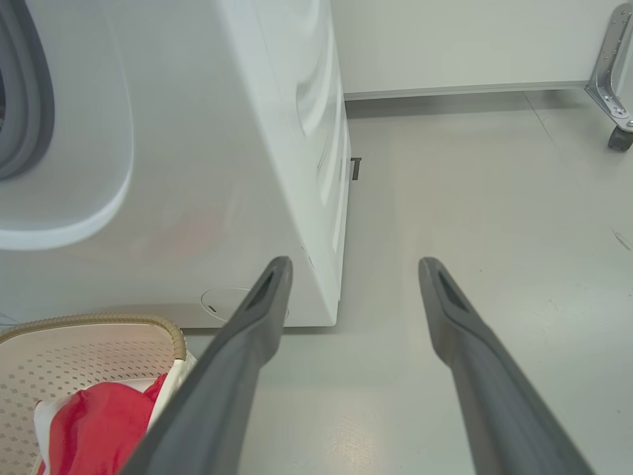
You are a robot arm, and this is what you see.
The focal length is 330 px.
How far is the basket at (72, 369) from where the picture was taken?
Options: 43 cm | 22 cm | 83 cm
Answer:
43 cm
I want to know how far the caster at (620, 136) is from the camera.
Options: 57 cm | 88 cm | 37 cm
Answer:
57 cm
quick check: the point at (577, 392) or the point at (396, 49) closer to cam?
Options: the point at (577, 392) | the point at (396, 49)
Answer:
the point at (577, 392)
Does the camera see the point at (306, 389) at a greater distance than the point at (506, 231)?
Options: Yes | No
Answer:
No
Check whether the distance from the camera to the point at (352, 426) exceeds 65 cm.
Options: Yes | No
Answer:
No
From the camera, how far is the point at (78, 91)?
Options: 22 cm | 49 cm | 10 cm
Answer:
22 cm
